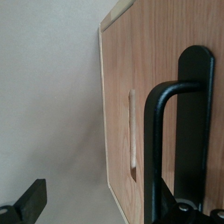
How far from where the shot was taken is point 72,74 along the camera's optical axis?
1.112 ft

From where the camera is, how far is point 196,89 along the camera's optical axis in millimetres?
114

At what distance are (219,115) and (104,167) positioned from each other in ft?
1.058

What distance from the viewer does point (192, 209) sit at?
0.330ft

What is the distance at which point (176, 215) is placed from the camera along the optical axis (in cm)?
9.5

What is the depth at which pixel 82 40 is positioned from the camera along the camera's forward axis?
33.2 centimetres

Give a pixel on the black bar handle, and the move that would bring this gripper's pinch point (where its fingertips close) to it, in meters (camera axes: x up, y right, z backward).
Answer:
(156, 154), offset (0.030, 0.039, 0.056)

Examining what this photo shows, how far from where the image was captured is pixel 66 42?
0.325 metres

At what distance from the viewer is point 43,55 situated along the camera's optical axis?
319mm

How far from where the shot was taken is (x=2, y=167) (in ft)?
1.108

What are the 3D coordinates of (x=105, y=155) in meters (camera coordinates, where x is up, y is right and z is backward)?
(-0.095, -0.015, -0.391)

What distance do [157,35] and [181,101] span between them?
6.7 cm

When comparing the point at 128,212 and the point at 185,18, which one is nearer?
the point at 185,18

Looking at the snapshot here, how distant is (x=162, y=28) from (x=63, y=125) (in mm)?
262

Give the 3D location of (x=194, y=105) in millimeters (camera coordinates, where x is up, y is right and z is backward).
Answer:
(4, 56, -122)

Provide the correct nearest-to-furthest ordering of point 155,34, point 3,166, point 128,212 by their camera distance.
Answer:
point 155,34 < point 128,212 < point 3,166

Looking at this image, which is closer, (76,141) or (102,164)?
(76,141)

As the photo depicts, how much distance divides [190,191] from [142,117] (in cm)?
9.2
